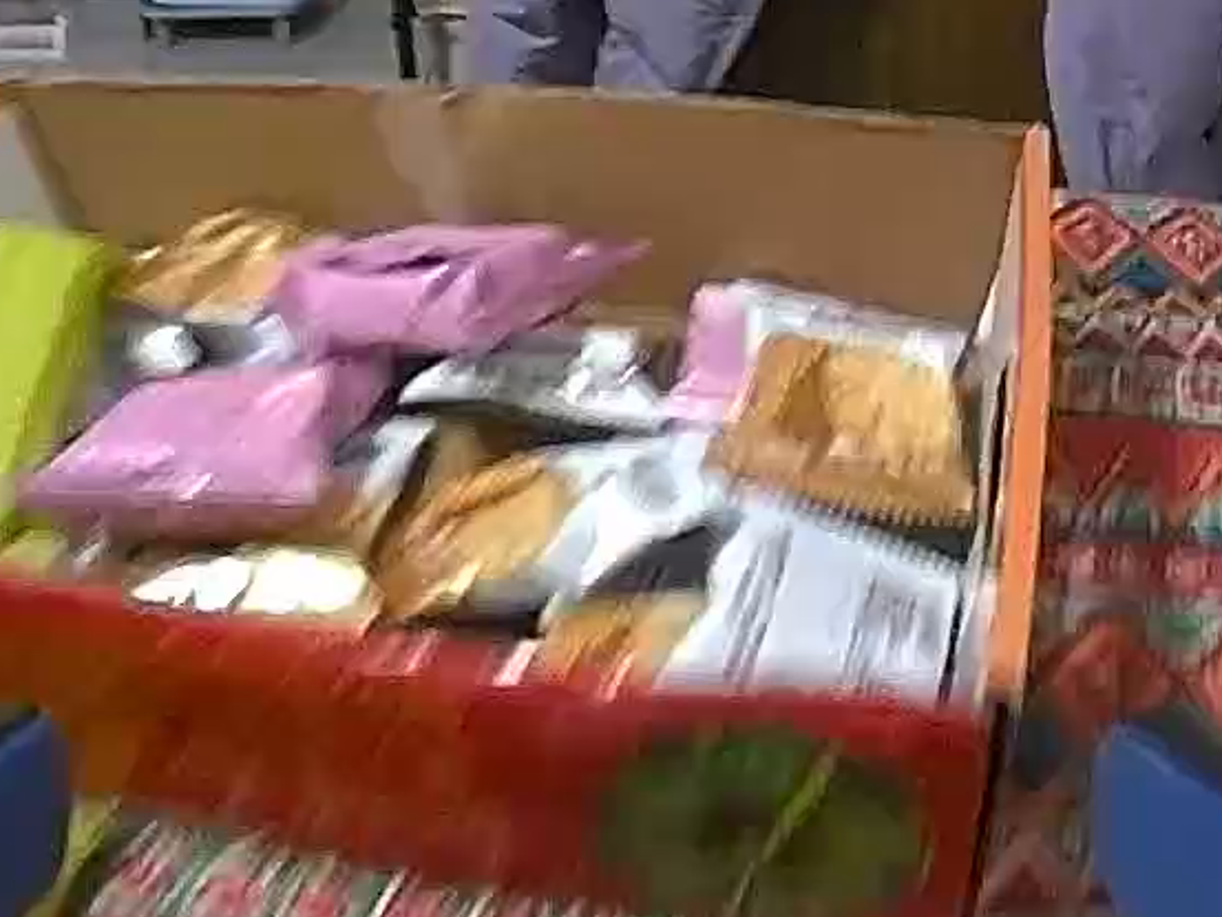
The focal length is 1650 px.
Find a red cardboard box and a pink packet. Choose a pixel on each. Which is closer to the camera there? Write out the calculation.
Red cardboard box: pixel (783, 809), depth ≈ 26.3 cm
Pink packet: pixel (416, 290), depth ≈ 41.6 cm
Compare the depths: 26.3 < 41.6
Answer: red cardboard box
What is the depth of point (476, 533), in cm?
36.7
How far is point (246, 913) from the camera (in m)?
0.300
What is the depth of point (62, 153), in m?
0.514
